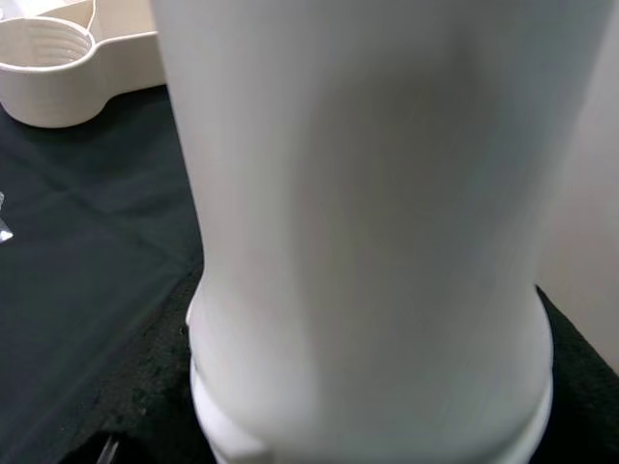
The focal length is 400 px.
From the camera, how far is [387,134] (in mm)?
52

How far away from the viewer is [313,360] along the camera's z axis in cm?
6.3

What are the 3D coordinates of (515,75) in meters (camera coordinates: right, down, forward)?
(0.028, -0.022, 0.053)

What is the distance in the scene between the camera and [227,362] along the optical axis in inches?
2.49

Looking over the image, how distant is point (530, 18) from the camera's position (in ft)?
0.177

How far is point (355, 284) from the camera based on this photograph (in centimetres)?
6.2

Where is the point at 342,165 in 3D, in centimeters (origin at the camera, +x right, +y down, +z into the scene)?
(0.4, -0.9, 5.5)

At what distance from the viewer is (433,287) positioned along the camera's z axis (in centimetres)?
6.3

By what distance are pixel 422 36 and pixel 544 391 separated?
58 mm

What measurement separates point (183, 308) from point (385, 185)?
43 millimetres

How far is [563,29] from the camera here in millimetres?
60

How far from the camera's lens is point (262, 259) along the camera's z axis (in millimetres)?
65

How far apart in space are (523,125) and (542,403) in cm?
4.5

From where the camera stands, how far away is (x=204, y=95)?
0.060 metres

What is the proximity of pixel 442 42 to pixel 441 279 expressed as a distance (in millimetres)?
35

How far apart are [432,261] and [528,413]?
0.095 ft

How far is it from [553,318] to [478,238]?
0.071 feet

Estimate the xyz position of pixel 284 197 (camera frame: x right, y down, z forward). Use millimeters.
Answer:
(-4, -5, 59)
